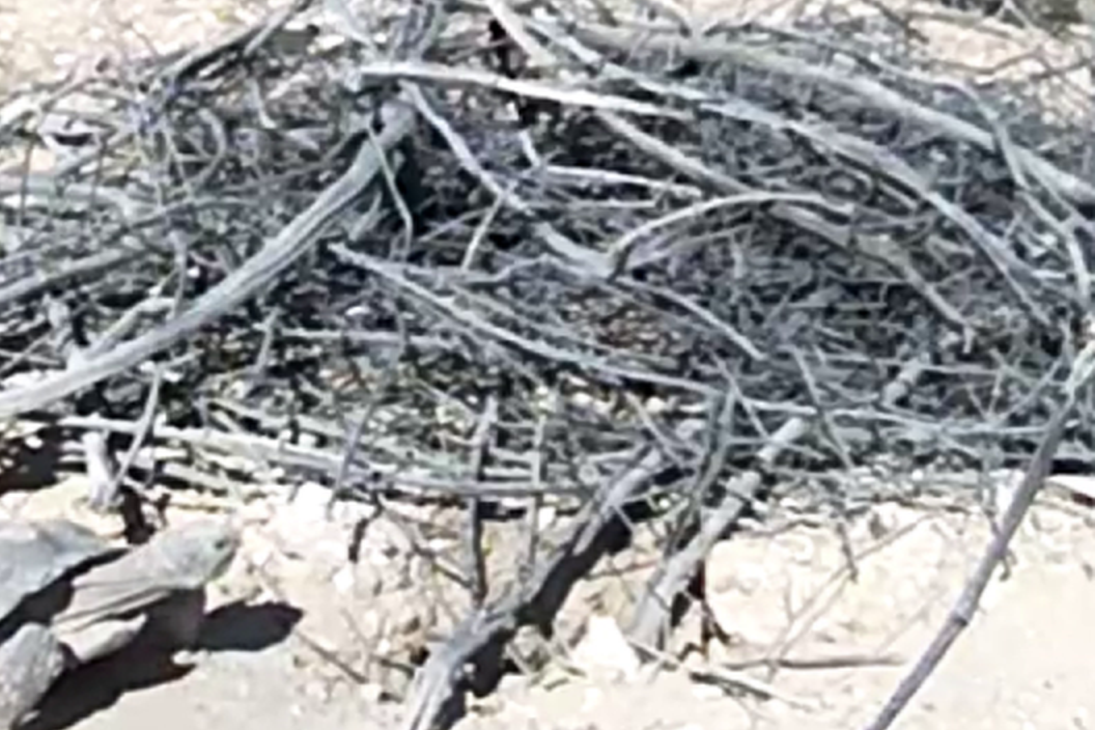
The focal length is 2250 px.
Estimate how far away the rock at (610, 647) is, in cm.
391.4
